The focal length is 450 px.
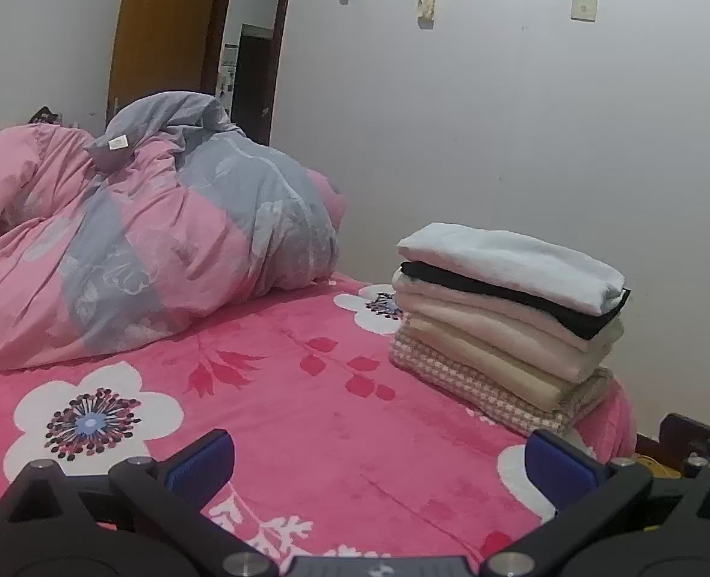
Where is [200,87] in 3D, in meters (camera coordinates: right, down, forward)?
(-1.007, -1.317, 2.588)

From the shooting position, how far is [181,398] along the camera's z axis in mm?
536

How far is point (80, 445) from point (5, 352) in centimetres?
22.8

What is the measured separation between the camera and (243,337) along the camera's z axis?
707 millimetres

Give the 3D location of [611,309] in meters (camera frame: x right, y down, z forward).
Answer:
(0.306, 0.020, 0.475)

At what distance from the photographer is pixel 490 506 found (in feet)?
1.308

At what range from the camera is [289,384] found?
595 mm

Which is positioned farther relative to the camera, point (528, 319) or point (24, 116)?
point (24, 116)

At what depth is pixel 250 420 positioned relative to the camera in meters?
0.510

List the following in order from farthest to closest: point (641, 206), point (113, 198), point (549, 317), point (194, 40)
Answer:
point (194, 40), point (641, 206), point (113, 198), point (549, 317)

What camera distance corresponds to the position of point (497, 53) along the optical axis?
1.357 metres

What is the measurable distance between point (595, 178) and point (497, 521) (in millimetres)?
1208

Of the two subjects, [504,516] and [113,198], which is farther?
[113,198]

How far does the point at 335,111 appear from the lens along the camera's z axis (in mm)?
1884

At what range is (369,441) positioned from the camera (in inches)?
19.39

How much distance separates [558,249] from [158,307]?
1.946ft

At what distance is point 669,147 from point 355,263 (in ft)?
4.409

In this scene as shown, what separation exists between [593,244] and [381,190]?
34.05 inches

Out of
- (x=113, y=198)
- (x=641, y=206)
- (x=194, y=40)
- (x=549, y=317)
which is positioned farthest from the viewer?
(x=194, y=40)

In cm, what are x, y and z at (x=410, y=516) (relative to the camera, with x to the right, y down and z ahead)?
(5.1, 21.5, 38.3)

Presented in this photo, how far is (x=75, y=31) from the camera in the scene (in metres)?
1.812

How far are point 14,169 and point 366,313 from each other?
2.405 feet

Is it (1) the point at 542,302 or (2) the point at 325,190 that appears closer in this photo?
(1) the point at 542,302
